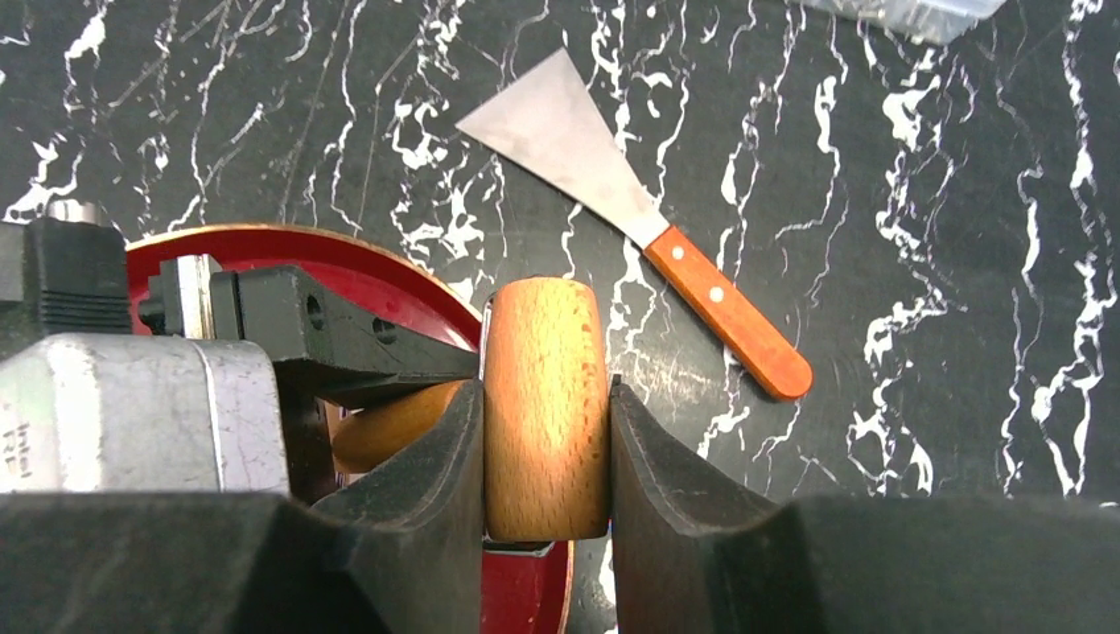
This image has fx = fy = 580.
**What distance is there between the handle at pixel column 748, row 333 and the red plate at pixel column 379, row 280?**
19.8 centimeters

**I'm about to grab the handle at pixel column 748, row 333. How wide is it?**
2.6 centimeters

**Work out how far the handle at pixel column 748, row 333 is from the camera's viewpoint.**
30.7 centimeters

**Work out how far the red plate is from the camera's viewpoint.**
30.1 centimeters

